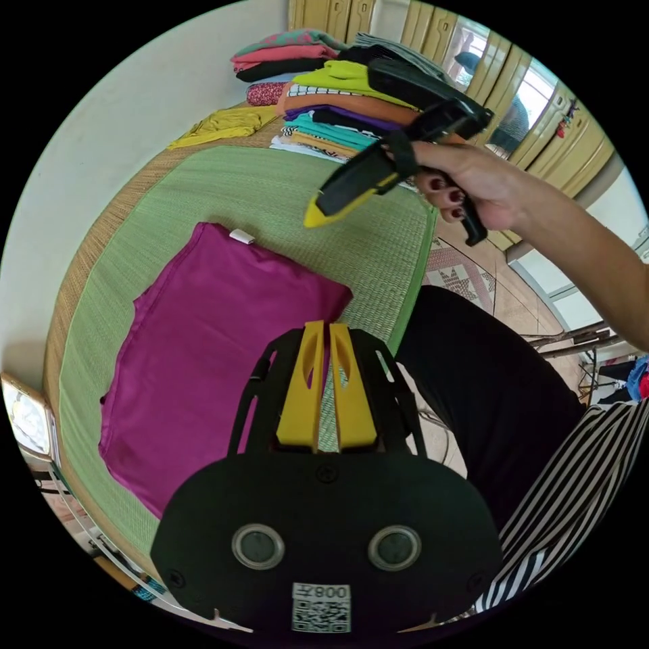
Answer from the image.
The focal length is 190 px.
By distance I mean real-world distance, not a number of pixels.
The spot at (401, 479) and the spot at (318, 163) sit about 14.7 inches from each other.
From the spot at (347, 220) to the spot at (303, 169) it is 4.9 inches.
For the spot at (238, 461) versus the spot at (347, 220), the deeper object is the spot at (347, 220).
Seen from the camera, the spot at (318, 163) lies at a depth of 9.3 inches.
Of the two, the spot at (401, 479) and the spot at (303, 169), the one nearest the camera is the spot at (401, 479).
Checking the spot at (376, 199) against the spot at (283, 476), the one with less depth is the spot at (283, 476).
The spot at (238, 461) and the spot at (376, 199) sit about 11.9 inches from each other.
